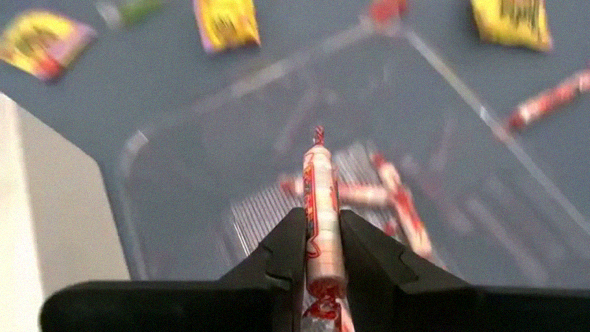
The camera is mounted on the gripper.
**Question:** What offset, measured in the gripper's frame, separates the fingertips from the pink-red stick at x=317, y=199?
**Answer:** left by 0.003 m; up by 0.008 m; back by 0.001 m

